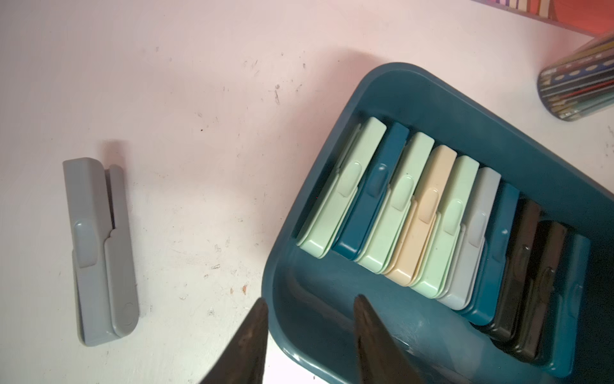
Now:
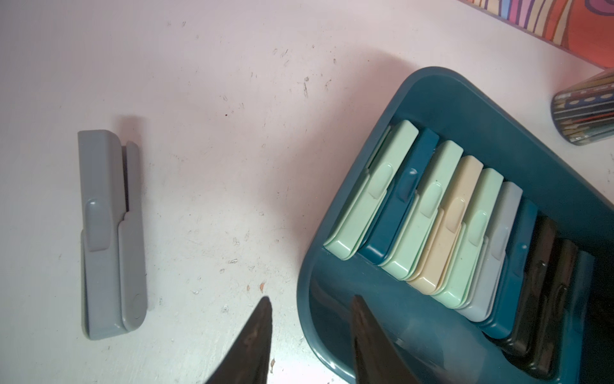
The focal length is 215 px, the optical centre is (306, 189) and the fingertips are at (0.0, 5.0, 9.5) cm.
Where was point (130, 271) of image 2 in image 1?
[118, 282]
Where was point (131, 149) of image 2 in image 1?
[115, 171]
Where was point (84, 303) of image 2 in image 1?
[78, 314]
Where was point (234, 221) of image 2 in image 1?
[214, 229]
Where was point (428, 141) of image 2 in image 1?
[397, 135]
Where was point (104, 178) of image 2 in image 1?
[88, 201]
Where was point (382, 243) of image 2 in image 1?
[355, 239]
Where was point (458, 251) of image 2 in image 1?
[433, 241]
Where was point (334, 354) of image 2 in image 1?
[307, 352]
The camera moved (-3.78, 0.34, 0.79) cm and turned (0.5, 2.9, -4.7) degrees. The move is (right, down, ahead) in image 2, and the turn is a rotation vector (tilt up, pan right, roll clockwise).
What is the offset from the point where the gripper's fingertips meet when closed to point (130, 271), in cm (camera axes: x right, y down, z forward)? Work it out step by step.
In image 1: (118, 282)
Lens distortion: small
Corrected for the turn = (118, 282) rotated by (-0.5, -2.9, 4.7) degrees = (90, 272)
Shift in x = 90 − 130 = -40 px
Pixels from centre = 90 − 306 = -216 px
Depth = (focal length × move right − pixels from centre × move ahead) / shift = (215 × (-3.78) − (-216) × 0.79) / (-40) = (-812.7 − (-170.64)) / (-40) = -642.06 / (-40) = 16.1 cm
Right of the camera ≈ -13.3 cm
Down from the camera ≈ 5.8 cm
Offset = (right, down, depth) − fingertips = (-13.3, 5.8, 16.1) − (0.0, 5.0, 9.5) = (-13.3, 0.8, 6.6) cm
Between the fingers? no
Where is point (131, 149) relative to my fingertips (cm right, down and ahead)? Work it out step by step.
In image 1: (115, 171)
Lens distortion: small
Corrected for the turn = (115, 171) rotated by (-0.5, -2.9, 4.7) degrees = (97, 155)
Shift in x = 97 − 131 = -34 px
Pixels from centre = 97 − 306 = -209 px
Depth = (focal length × move right − pixels from centre × move ahead) / shift = (215 × (-3.78) − (-209) × 0.79) / (-34) = (-812.7 − (-165.11)) / (-34) = -647.59 / (-34) = 19.0 cm
Right of the camera ≈ -15.5 cm
Down from the camera ≈ -3.3 cm
Offset = (right, down, depth) − fingertips = (-15.5, -3.3, 19.0) − (0.0, 5.0, 9.5) = (-15.5, -8.3, 9.5) cm
Between the fingers? no
